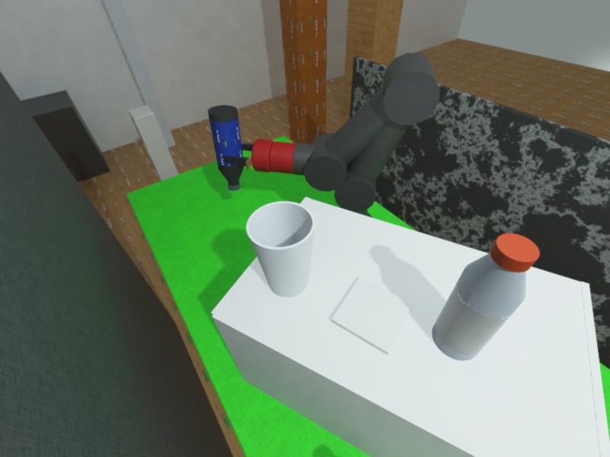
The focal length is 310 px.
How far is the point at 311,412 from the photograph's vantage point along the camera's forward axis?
46.0 centimetres

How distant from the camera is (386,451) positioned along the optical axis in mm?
402

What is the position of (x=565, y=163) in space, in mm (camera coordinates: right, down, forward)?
(641, -160, 752)

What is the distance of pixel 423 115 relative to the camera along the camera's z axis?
51.1cm

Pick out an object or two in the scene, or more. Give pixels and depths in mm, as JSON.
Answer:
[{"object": "tile", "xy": [372, 314], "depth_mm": 369}, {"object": "bottle", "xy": [226, 142], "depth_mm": 643}, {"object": "cup", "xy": [279, 233], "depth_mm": 394}]

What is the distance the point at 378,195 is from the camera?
140.6cm

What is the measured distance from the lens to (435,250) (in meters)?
0.44

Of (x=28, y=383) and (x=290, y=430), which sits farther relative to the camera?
(x=290, y=430)

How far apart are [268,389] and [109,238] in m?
0.70

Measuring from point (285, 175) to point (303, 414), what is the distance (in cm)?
68.5

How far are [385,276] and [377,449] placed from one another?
237mm

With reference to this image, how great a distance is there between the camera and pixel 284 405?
1.691ft

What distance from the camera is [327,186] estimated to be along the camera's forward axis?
65.0cm

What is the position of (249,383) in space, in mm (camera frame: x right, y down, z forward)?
(-97, 274, 539)

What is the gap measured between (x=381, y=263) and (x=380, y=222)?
84 millimetres

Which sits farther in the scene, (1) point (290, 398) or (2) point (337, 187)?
(2) point (337, 187)

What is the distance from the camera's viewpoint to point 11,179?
41.5 centimetres

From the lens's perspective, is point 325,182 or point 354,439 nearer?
point 354,439
